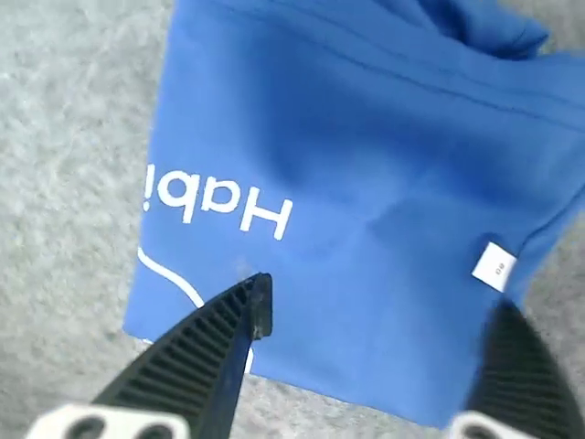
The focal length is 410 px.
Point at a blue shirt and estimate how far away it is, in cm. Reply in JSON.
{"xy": [366, 165], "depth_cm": 16.5}
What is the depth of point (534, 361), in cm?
8.8
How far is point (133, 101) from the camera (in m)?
0.164
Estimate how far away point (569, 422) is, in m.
0.072
